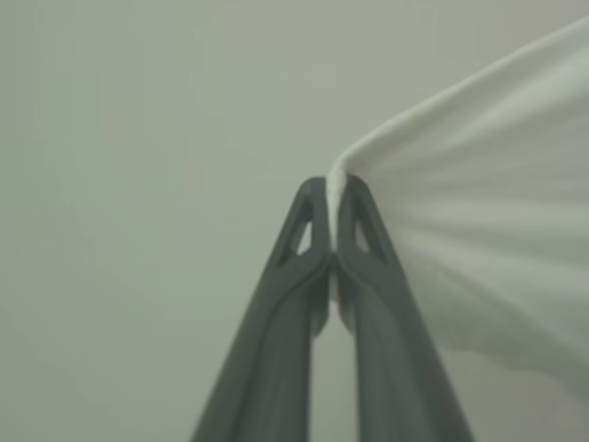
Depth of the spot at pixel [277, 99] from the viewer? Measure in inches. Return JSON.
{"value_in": 14.9}
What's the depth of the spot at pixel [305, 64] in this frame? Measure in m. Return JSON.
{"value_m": 0.372}
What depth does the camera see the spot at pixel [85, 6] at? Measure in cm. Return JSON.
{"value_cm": 38.3}
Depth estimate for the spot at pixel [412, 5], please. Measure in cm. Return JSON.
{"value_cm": 35.8}
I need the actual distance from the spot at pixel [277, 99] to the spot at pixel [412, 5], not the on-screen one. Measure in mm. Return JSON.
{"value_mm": 133}
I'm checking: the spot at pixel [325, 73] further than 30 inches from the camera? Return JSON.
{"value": false}
